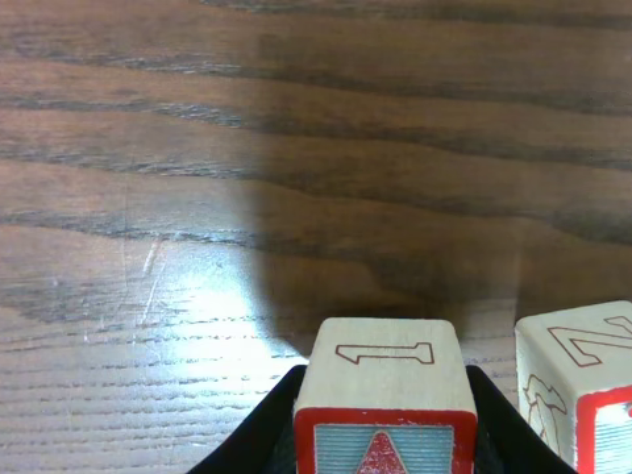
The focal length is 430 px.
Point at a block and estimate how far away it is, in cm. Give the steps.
Location: (385, 414)
Edges: (299, 396), (472, 396)
Apparent size = 472 - 299 = 173 px
Actual size ≈ 2.8 cm
Distance from the camera = focal length × actual size / apparent size = 430 × 2.8 / 173 = 7.0 cm
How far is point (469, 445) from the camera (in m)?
0.07
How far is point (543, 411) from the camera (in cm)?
9.1
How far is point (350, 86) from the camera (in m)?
0.09
